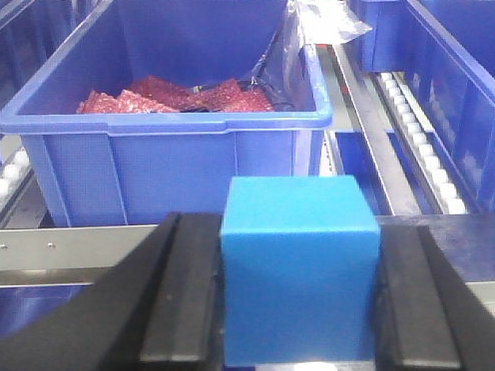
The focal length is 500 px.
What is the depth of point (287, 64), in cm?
78.2
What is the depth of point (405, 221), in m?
0.583
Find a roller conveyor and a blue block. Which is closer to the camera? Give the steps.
Roller conveyor: at (417, 131), depth ≈ 84.8 cm
Blue block: at (299, 265), depth ≈ 10.6 cm
Compare the depths: 10.6 < 84.8
Closer: blue block
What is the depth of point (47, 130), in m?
0.508
